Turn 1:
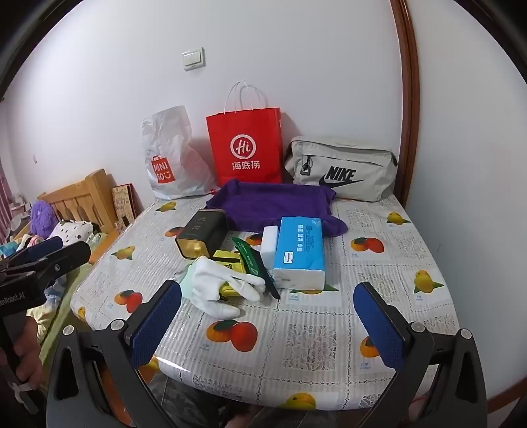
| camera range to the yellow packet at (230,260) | 38.2 cm |
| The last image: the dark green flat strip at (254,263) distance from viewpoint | 39.8 cm |
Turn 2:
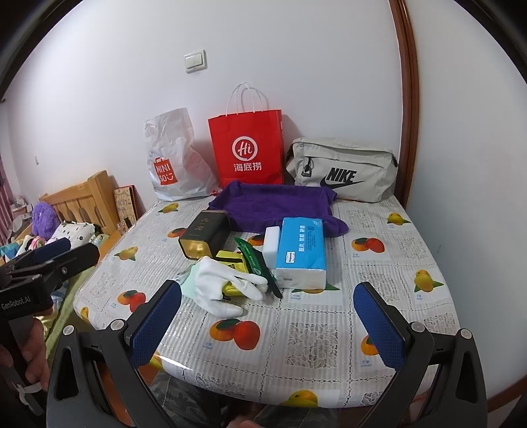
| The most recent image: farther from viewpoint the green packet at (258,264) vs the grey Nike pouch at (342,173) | the grey Nike pouch |
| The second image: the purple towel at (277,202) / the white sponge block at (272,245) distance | 25.0 cm |
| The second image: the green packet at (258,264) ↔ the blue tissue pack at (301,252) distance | 9.6 cm |
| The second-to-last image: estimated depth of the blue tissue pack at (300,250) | 35.6 cm |
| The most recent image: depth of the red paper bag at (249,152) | 63.9 cm |
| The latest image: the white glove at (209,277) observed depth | 32.4 cm |
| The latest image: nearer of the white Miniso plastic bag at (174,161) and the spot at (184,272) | the spot at (184,272) |
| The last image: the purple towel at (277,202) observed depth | 61.8 cm |
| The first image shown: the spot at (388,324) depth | 6.6 cm |
